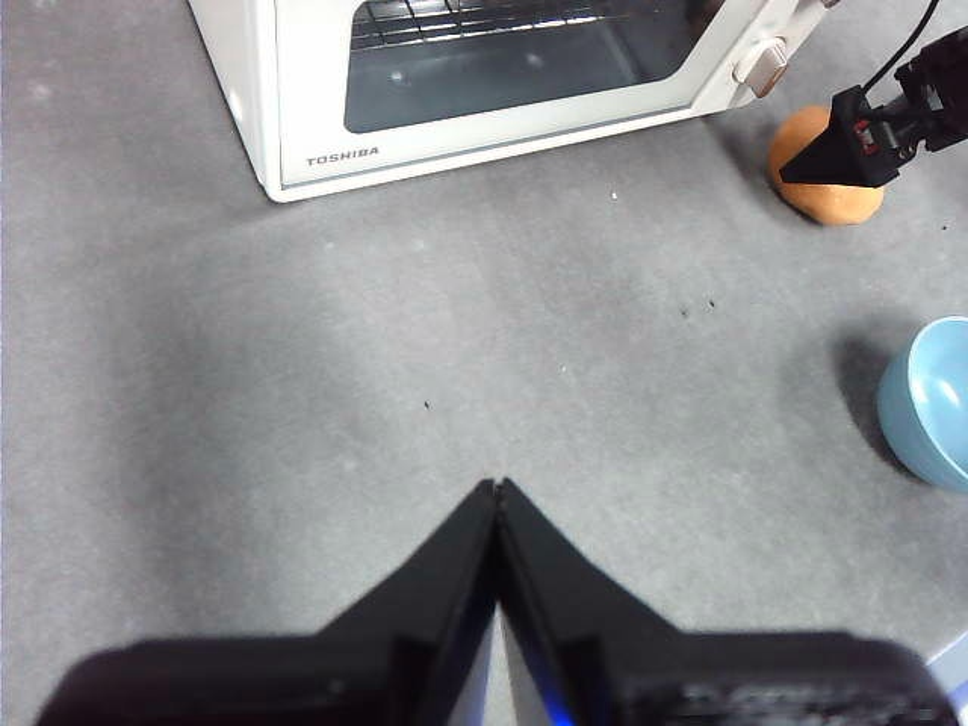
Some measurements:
Q1. Does the TCP fall short of the oven seen at (499, 77) after 200 mm along its heading?
A1. yes

Q2. wrist camera vertical offset from the gripper's centerline to the oven seen at (499, 77)
Report lengths in mm. Digits only. Use signs: + is down.
A2. -89

